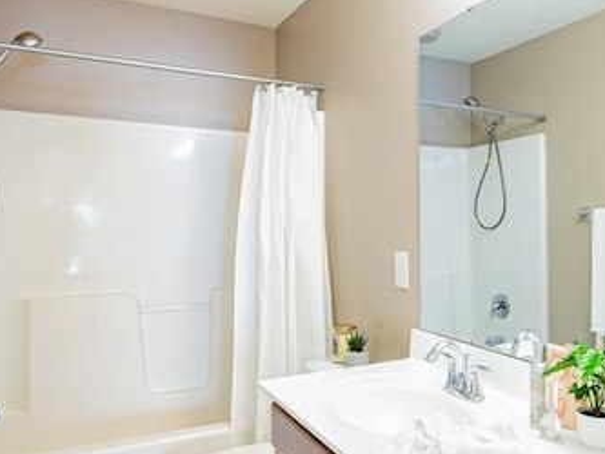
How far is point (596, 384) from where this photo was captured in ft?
3.29

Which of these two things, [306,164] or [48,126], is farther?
[48,126]

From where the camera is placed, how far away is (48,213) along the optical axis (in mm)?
2936

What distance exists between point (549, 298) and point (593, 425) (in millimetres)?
410

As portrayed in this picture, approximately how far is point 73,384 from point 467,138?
2.31 metres

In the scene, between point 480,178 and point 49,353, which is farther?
point 49,353

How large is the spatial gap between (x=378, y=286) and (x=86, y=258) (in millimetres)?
1642

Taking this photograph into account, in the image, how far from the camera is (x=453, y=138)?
67.1 inches

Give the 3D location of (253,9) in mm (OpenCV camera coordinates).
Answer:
(-243, -1202, 3056)

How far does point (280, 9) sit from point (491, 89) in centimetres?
180

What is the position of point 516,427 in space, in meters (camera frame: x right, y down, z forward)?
(0.50, 0.47, 1.16)

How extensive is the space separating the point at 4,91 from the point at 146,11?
0.81 m

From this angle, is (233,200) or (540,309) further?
(233,200)

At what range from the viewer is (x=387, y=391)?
1.57 metres

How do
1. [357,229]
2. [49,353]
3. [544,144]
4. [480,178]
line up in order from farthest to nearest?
1. [49,353]
2. [357,229]
3. [480,178]
4. [544,144]

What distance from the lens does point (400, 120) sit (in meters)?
1.96

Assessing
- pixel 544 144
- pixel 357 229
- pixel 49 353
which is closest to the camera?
pixel 544 144

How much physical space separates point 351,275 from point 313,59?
1156mm

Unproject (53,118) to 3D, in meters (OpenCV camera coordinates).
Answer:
(-1.21, -0.54, 2.95)

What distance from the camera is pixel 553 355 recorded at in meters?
1.23

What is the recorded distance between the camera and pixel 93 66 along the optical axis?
3071 mm

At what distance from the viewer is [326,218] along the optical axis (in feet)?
8.52

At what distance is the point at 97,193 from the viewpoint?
3.01m
